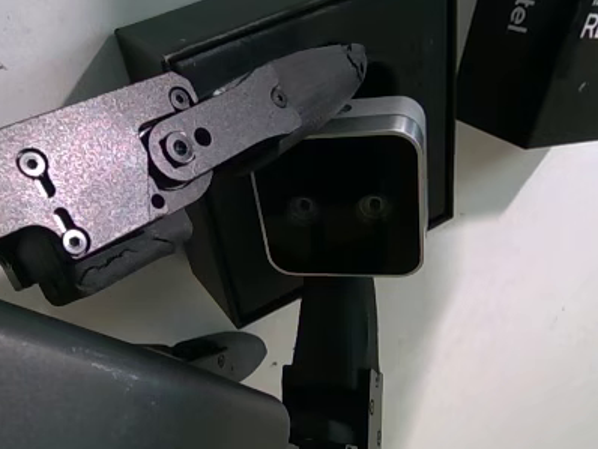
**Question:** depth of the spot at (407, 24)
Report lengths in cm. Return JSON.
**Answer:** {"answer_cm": 16.0}

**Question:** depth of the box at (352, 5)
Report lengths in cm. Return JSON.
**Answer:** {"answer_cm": 14.9}

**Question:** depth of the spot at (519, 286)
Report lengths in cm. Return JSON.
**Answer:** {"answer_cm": 33.9}

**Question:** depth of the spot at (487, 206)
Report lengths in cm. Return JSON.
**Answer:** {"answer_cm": 28.6}

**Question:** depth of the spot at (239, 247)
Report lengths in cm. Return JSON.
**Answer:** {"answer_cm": 16.5}

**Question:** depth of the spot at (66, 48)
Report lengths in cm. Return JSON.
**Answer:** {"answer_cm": 15.3}

